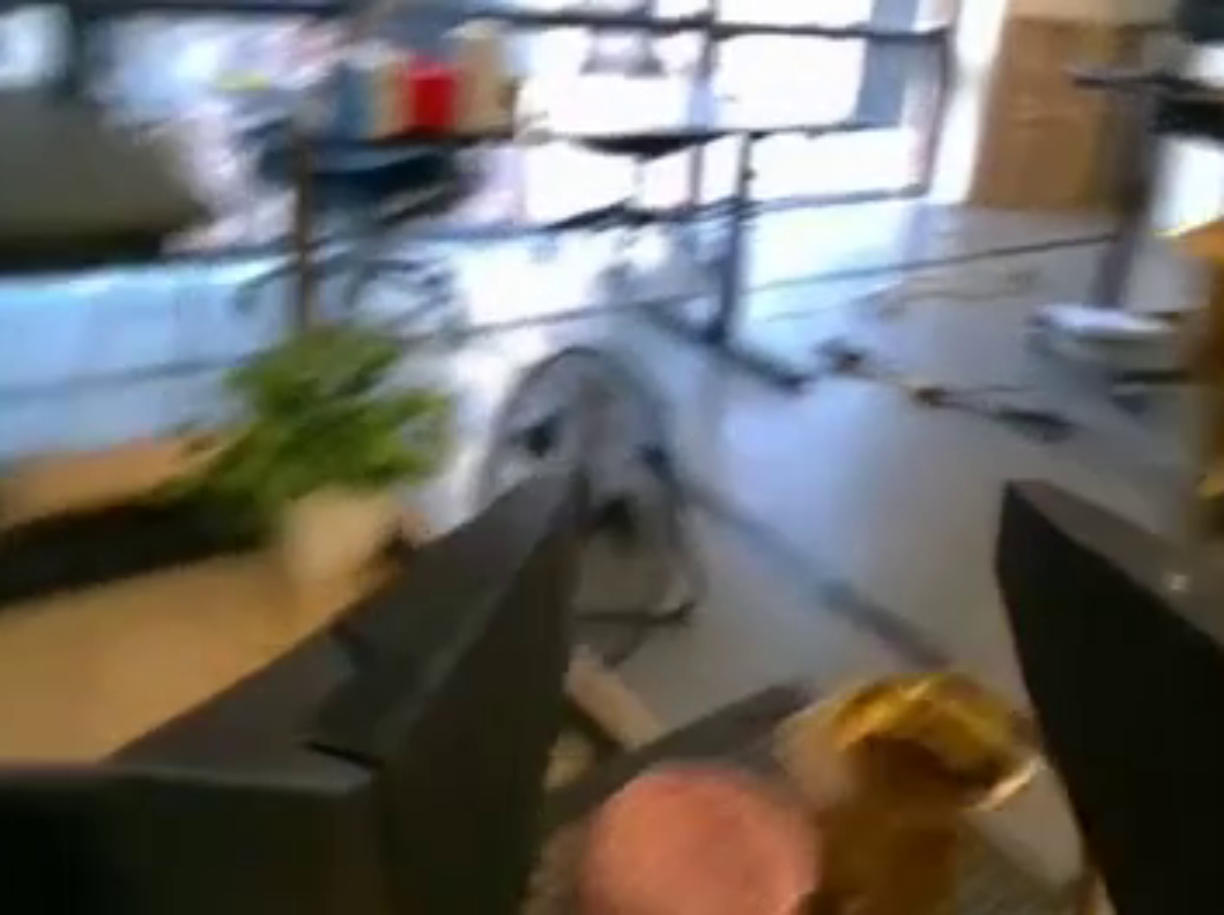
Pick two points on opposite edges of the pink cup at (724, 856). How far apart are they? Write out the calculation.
Physical span ≈ 6.6 cm
Edges: (584, 856), (816, 856)
Span in the image = 816 - 584 = 232 px
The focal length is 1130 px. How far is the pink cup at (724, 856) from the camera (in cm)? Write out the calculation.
Depth = focal length × physical span / span in the image = 1130 × 6.6 / 232 = 32.1 cm
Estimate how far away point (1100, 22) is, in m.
5.595
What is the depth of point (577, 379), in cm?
187.4
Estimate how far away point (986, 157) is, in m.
5.689
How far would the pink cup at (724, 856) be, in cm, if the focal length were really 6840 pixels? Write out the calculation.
Depth = focal length × physical span / span in the image = 6840 × 6.6 / 232 = 194.6 cm
